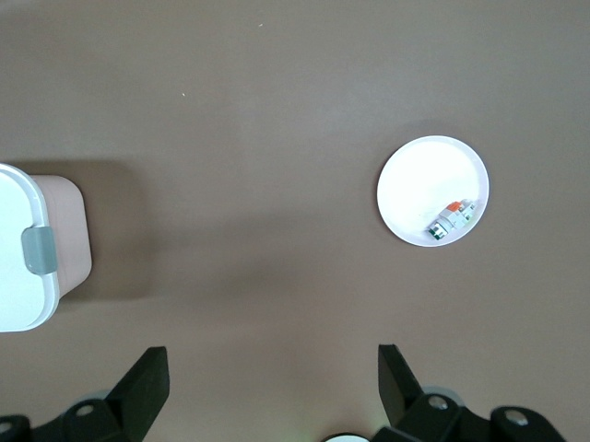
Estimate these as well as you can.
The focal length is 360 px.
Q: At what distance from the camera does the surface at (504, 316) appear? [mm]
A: 645 mm
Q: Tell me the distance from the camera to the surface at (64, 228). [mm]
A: 545 mm
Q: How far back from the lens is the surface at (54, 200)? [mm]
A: 522 mm
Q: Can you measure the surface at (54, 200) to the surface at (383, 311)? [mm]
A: 564 mm
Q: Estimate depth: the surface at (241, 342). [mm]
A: 666 mm
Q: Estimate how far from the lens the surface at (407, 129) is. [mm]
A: 590 mm
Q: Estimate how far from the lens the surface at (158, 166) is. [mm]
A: 610 mm
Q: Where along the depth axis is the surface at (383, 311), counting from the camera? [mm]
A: 648 mm
